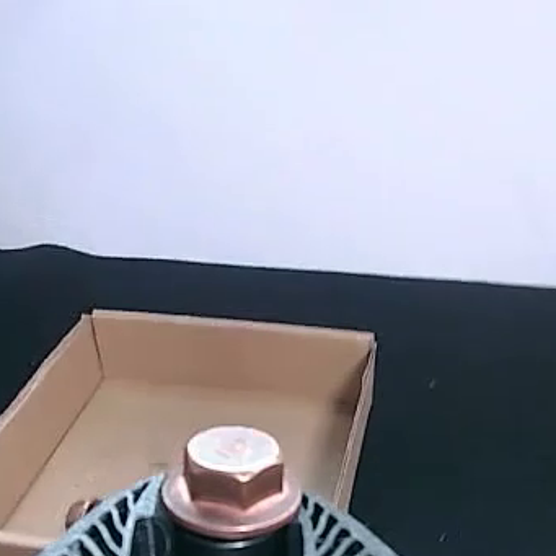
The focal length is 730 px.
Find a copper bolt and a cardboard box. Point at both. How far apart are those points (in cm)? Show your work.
Copper bolt: pixel (232, 491), depth ≈ 11.4 cm
Cardboard box: pixel (106, 416), depth ≈ 39.3 cm
Difference across the image ≈ 8.1 cm
Depth difference = 39.3 − 11.4 = 27.9 cm
Straight-line distance = √(difference across the image² + depth difference²) = √(8.1² + 27.9²) = 29.1 cm
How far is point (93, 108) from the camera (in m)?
0.471
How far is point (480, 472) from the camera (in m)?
0.347
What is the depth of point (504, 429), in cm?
36.9
